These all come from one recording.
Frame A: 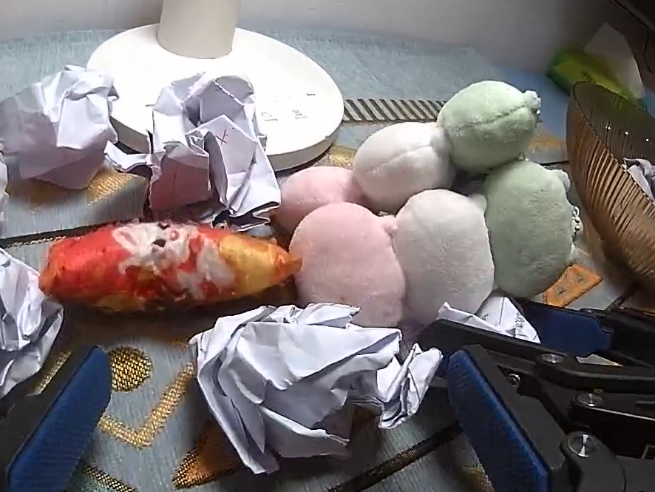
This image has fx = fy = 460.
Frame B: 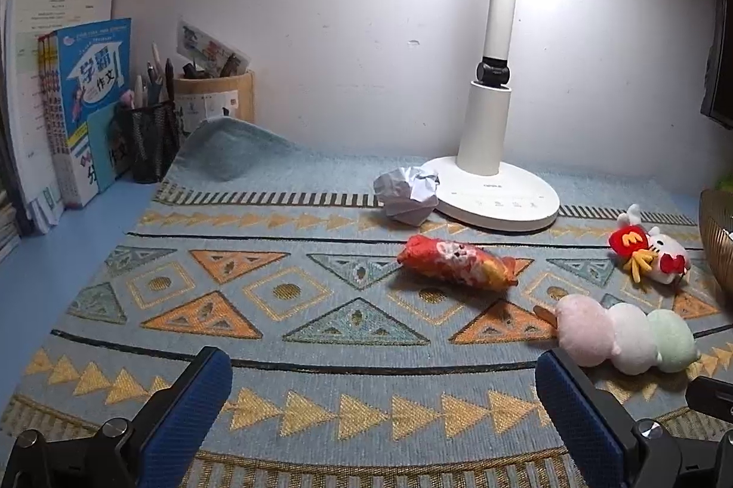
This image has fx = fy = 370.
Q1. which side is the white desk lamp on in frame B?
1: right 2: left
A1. 1

